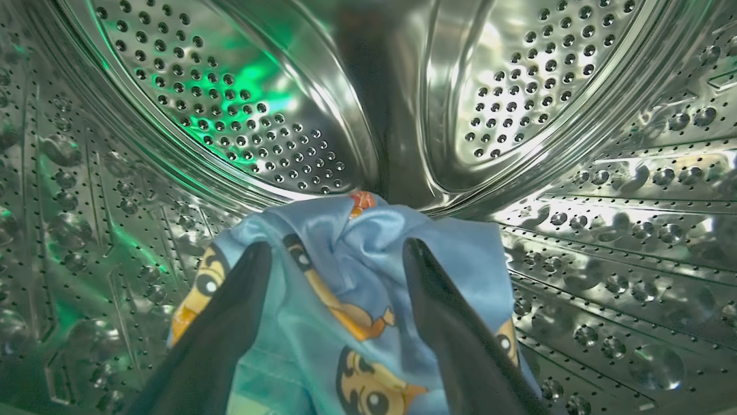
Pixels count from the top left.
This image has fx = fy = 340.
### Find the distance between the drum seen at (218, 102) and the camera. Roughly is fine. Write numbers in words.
Thirty-two centimetres

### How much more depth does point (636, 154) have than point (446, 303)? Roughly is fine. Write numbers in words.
Nineteen centimetres

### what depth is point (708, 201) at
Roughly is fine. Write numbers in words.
Twenty-two centimetres

